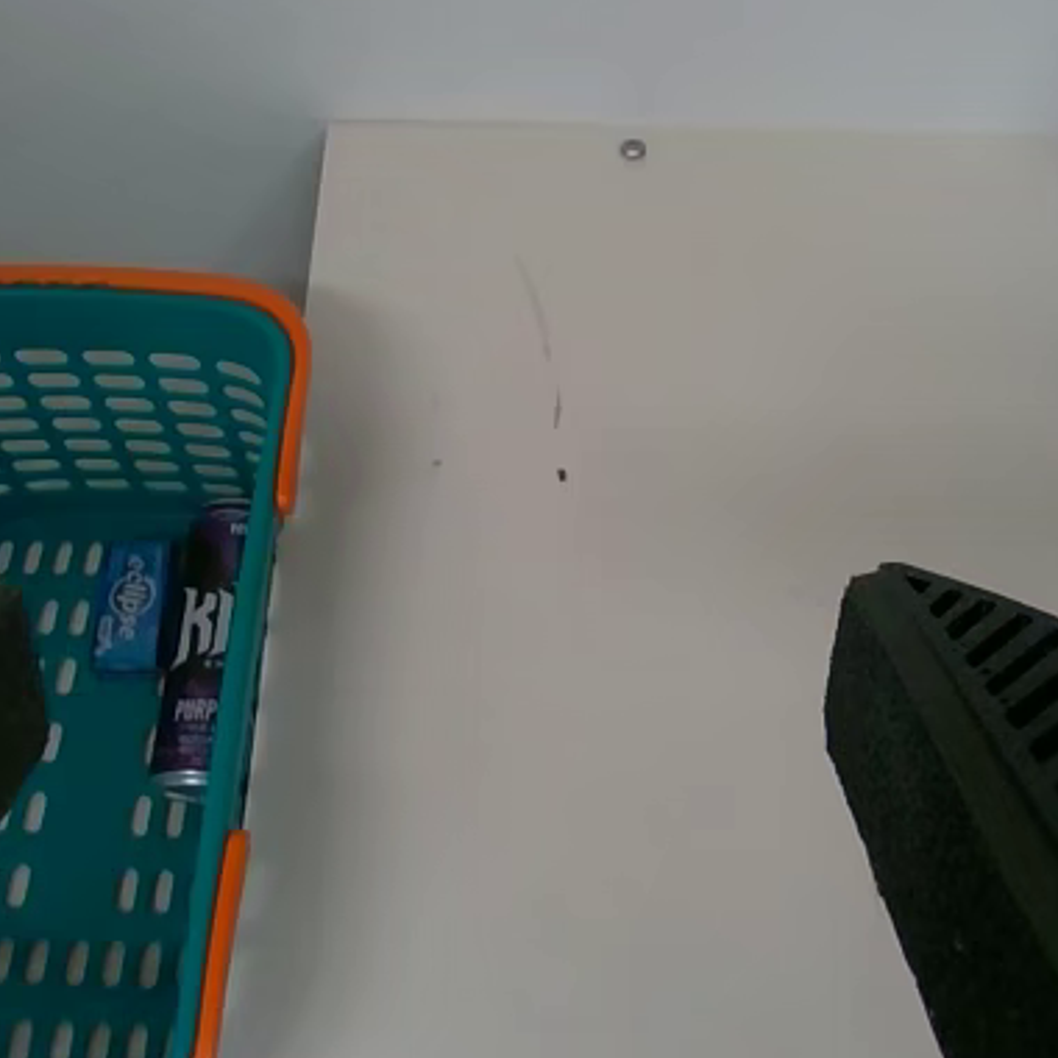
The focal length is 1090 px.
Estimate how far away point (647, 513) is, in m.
0.494
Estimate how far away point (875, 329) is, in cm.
54.1
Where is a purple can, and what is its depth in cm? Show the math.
Pixel: (199, 630)
Edge pixels: (172, 798), (218, 506)
Size in the image = sqrt((218 - 172)^2 + (798 - 506)^2) = 296 px
Real size: about 15.6 cm
Distance from the camera = focal length * real size / size in the image = 1090 * 15.6 / 296 = 57.4 cm
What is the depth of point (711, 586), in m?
0.478
